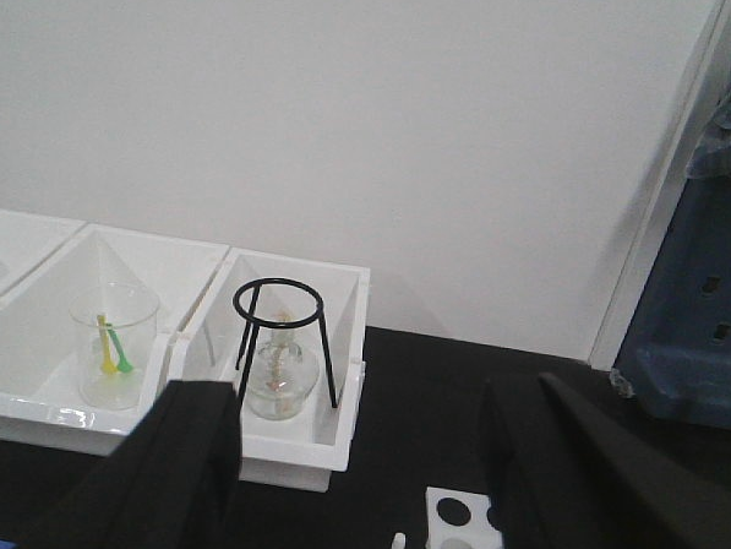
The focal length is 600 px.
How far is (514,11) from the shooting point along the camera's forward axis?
58.9cm

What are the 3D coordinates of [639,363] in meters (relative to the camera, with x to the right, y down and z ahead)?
(0.312, 0.101, 0.695)

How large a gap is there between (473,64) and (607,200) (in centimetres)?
21.5

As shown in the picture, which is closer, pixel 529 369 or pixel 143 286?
pixel 143 286

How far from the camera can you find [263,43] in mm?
620

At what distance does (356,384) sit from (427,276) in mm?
263

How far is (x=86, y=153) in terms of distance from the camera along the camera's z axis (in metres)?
0.690

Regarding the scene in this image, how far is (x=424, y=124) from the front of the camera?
2.118 feet

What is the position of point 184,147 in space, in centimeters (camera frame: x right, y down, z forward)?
(-20.4, -14.3, 67.8)

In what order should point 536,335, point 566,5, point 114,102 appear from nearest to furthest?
point 566,5
point 114,102
point 536,335

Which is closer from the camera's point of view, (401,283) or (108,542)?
(108,542)

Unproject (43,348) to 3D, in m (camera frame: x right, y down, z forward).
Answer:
(-0.307, 0.071, 0.579)

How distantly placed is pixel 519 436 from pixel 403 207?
604mm

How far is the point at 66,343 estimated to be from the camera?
62.2 cm

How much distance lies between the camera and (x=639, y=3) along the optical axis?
22.76 inches

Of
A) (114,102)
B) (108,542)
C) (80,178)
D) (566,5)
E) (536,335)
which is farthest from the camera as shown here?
(536,335)

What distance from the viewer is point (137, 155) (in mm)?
687

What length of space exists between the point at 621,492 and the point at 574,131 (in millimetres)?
616

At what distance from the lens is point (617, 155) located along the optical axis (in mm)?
647

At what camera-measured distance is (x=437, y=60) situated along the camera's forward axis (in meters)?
0.615

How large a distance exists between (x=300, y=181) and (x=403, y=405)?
0.896ft

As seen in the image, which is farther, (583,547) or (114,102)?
(114,102)

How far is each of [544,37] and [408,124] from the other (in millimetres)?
159
